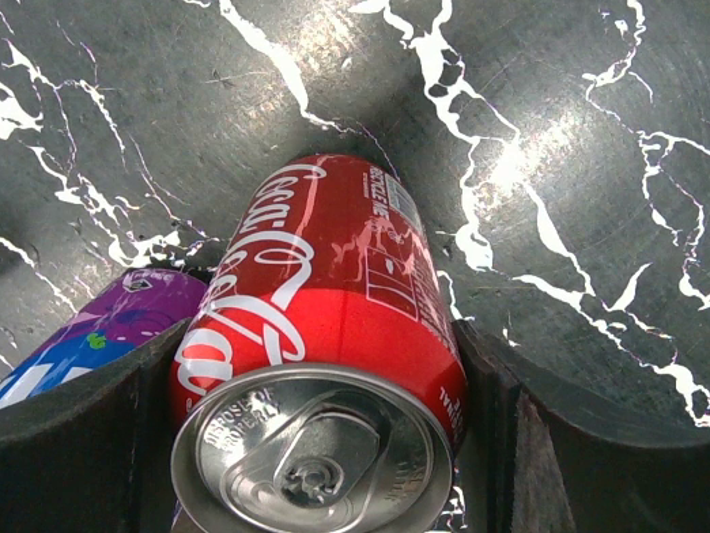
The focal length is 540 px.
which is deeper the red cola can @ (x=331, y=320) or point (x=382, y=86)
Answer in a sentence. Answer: Of the two, the red cola can @ (x=331, y=320) and point (x=382, y=86), the farther is point (x=382, y=86).
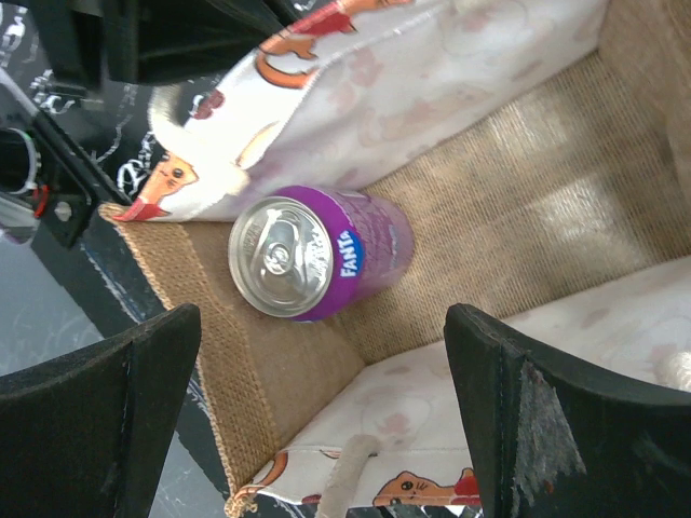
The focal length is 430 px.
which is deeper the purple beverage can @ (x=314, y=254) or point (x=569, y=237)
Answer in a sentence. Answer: Of the two, the purple beverage can @ (x=314, y=254) and point (x=569, y=237), the farther is point (x=569, y=237).
